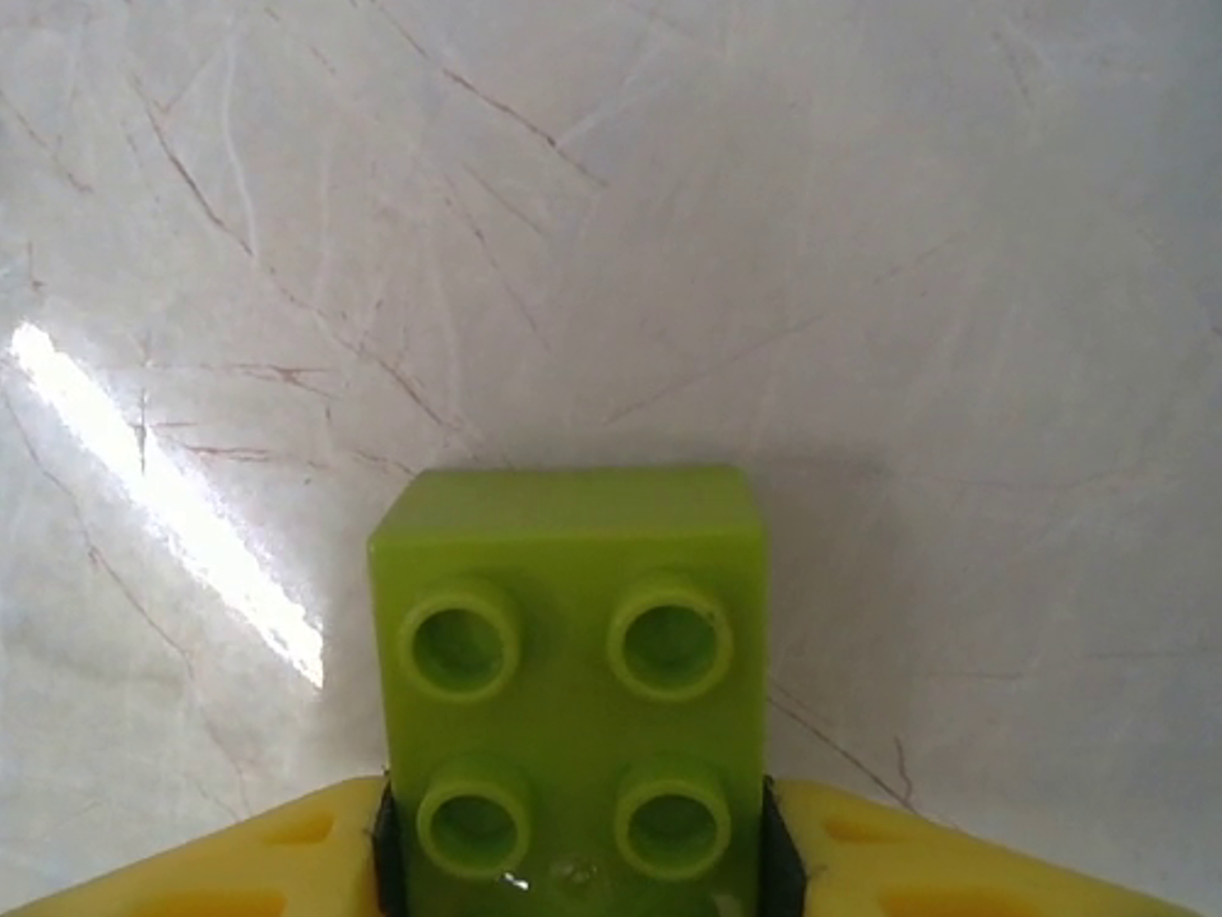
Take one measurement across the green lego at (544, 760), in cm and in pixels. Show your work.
True size ≈ 3.1 cm
Edges: (392, 760), (761, 760)
Size in the image = 761 − 392 = 369 px
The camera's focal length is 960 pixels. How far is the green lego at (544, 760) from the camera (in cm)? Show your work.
Distance from the camera = focal length × true size / size in the image = 960 × 3.1 / 369 = 8.1 cm
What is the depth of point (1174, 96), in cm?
8.0
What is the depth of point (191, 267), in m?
0.089
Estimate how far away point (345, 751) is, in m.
0.102
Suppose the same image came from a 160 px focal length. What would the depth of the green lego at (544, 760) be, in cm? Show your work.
Distance from the camera = focal length × true size / size in the image = 160 × 3.1 / 369 = 1.3 cm
